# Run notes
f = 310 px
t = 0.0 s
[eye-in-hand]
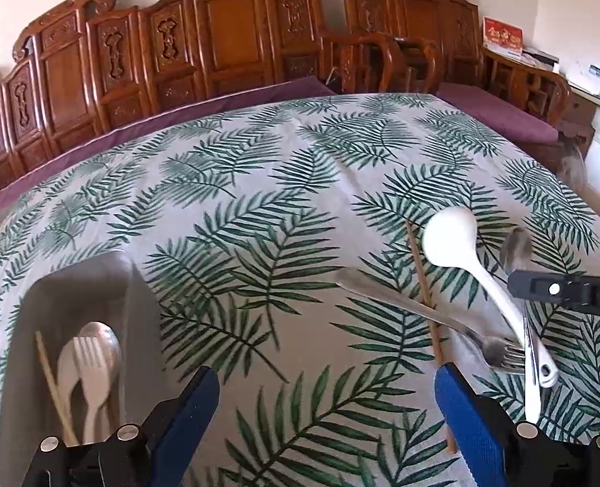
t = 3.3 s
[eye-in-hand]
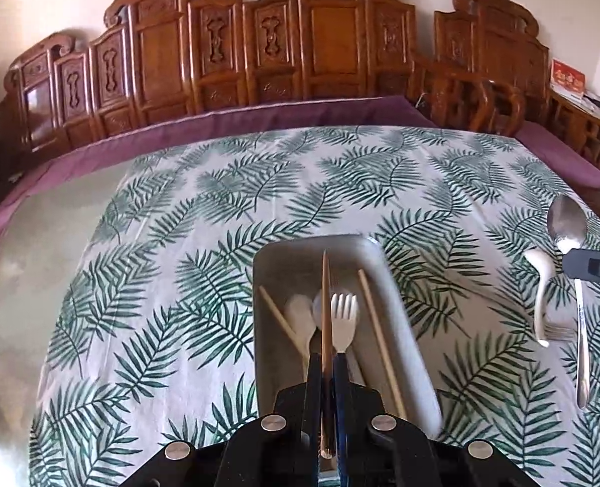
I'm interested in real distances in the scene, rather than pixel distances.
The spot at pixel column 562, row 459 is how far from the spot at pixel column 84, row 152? It's about 62.3 inches.
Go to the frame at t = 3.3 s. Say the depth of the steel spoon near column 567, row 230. 5.4 inches.
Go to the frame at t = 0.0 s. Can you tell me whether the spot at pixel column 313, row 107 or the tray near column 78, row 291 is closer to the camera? The tray near column 78, row 291 is closer.
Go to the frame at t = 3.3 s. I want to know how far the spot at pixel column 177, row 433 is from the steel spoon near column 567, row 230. roughly 12.9 inches
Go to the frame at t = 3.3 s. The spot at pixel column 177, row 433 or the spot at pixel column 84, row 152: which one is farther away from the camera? The spot at pixel column 84, row 152 is the farther one.
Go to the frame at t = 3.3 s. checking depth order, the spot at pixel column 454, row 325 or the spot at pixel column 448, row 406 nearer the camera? The spot at pixel column 448, row 406 is closest.
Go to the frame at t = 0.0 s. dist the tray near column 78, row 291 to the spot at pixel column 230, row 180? Somewhere around 8.2 inches.
